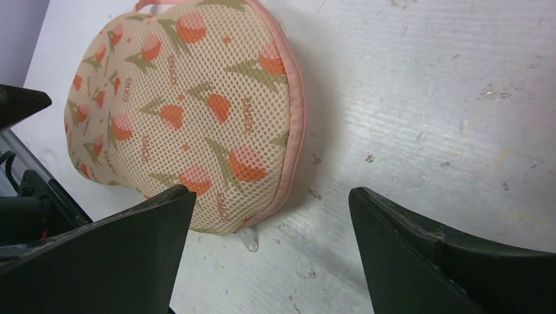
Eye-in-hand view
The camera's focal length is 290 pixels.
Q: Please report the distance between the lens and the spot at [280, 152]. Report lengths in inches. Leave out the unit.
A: 6.8
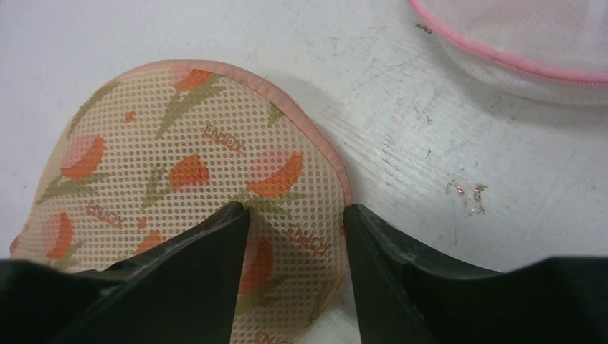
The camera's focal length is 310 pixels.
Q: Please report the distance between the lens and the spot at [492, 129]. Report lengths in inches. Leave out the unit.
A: 6.1
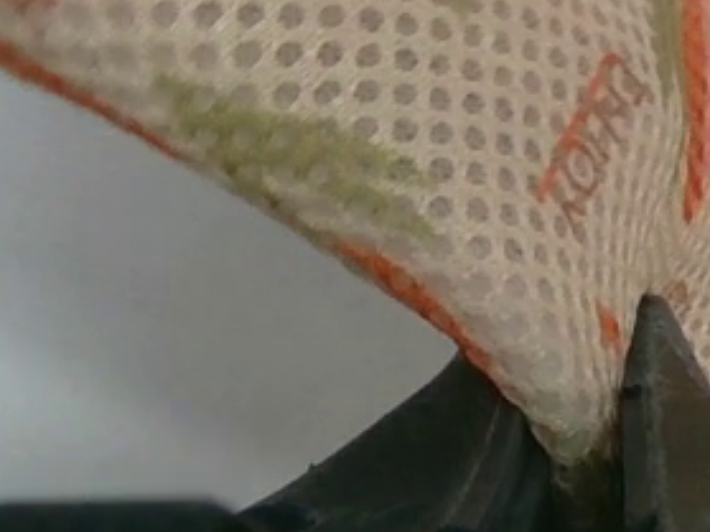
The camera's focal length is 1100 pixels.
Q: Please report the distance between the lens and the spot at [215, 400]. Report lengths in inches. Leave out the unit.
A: 13.5
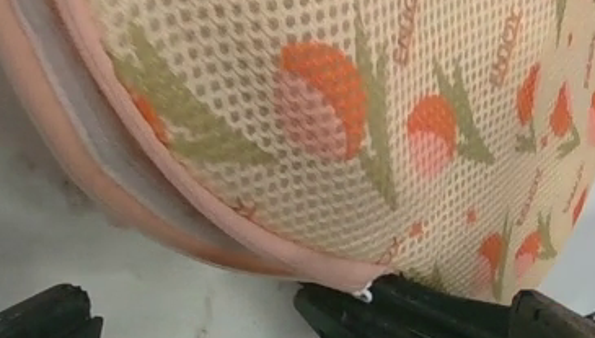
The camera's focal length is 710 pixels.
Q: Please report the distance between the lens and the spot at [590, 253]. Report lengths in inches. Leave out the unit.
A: 19.6
